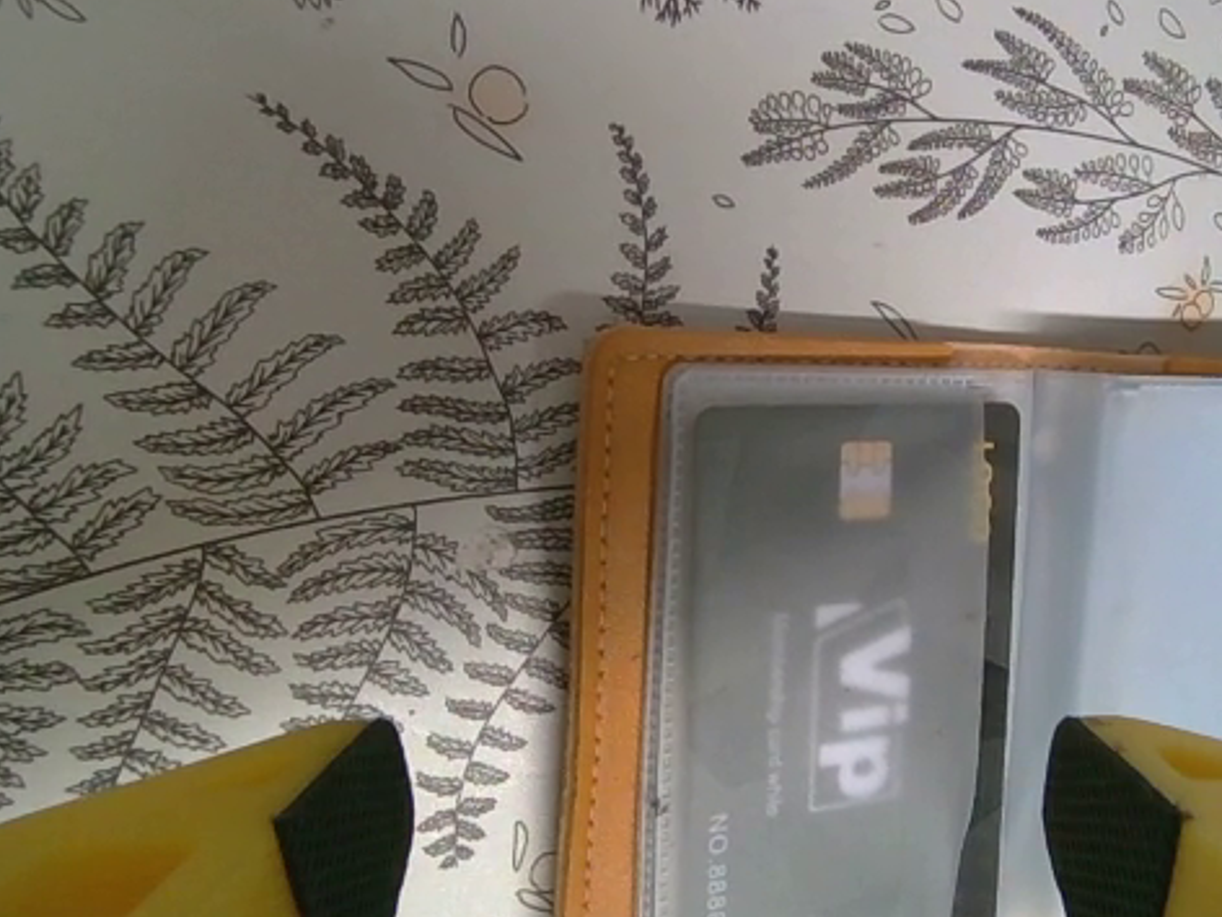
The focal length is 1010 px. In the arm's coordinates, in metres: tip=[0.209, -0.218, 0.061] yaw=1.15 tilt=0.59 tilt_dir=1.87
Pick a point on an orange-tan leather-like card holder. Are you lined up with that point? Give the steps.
Orange-tan leather-like card holder: at (609, 628)
Where the gripper would land: (588, 641)
Offset right in the picture ~ 0.003 m
Offset up in the picture ~ 0.001 m
Picture right, in the arm's axes = (cos(yaw), sin(yaw)) = (cos(1.15), sin(1.15)) = (0.408, 0.913)
Picture up, in the arm's axes = (-sin(yaw), cos(yaw)) = (-0.913, 0.408)
Move = offset right * picture right + offset up * picture up = 0.003 * (0.408, 0.913) + 0.001 * (-0.913, 0.408) = (0.000, 0.003) m
New position = tip + move = (0.209, -0.218) + (0.000, 0.003) = (0.209, -0.215) m
Length of the move = sqrt(0.000**2 + 0.003**2) = 0.003 m
Lined up (within 0.02 m)? 0.003 < 0.02, so yes
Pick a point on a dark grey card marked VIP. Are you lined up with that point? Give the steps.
Dark grey card marked VIP: at (847, 654)
Where the gripper would land: (588, 641)
Offset right in the picture ~ 0.037 m
Offset up in the picture ~ -0.007 m
Picture right, in the arm's axes = (cos(yaw), sin(yaw)) = (cos(1.15), sin(1.15)) = (0.408, 0.913)
Picture up, in the arm's axes = (-sin(yaw), cos(yaw)) = (-0.913, 0.408)
Move = offset right * picture right + offset up * picture up = 0.037 * (0.408, 0.913) + (-0.007) * (-0.913, 0.408) = (0.021, 0.031) m
New position = tip + move = (0.209, -0.218) + (0.021, 0.031) = (0.230, -0.187) m
Length of the move = sqrt(0.021**2 + 0.031**2) = 0.037 m
Lined up (within 0.02 m)? 0.037 >= 0.02, so no
